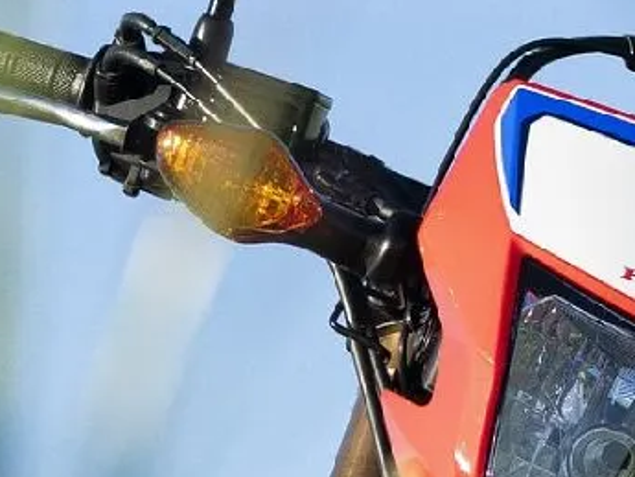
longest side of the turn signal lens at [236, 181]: 0.09 metres
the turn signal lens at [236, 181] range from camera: 1.40 metres
